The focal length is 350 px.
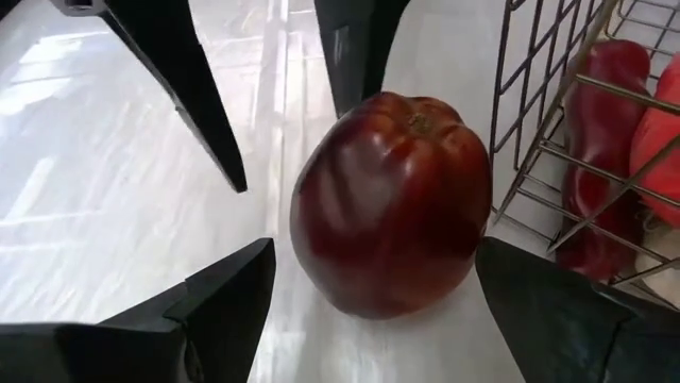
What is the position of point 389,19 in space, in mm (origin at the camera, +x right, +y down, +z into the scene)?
(17, -66, 129)

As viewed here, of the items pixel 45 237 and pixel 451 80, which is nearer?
pixel 45 237

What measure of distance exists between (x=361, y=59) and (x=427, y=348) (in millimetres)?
116

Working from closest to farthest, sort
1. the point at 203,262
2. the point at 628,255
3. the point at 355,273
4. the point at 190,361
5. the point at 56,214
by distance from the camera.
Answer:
the point at 190,361 → the point at 355,273 → the point at 628,255 → the point at 203,262 → the point at 56,214

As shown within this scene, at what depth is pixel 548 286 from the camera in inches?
2.89

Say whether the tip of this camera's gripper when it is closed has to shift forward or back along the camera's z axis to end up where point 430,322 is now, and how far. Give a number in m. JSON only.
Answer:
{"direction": "forward", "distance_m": 0.029}

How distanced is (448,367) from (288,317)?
2.60 inches

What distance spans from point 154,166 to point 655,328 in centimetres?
21.7

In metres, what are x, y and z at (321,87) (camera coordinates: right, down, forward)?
(-0.014, -0.070, 0.224)

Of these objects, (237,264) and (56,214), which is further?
(56,214)

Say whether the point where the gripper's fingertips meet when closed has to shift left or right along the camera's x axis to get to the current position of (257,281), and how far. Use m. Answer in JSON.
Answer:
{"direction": "left", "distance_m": 0.033}

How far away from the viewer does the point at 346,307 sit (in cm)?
11.9

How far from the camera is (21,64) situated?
0.881 ft

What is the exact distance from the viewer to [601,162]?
5.23 inches

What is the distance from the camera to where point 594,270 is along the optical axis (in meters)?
0.132

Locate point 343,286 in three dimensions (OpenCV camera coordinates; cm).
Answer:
(0.0, 3.0, 11.1)

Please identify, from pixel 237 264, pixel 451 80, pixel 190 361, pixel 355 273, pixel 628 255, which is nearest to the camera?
pixel 190 361

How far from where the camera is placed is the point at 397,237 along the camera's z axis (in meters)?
0.095

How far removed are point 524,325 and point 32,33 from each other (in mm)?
413

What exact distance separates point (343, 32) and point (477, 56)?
134 mm

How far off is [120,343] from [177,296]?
25mm

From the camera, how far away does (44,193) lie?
0.632 feet

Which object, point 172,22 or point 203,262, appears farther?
point 203,262

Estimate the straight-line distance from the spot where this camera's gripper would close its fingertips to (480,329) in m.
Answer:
0.062

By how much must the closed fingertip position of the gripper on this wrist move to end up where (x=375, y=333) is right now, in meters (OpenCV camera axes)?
(0.003, 0.037, 0.028)

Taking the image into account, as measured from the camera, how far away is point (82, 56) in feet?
0.878

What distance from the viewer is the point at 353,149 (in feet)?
0.322
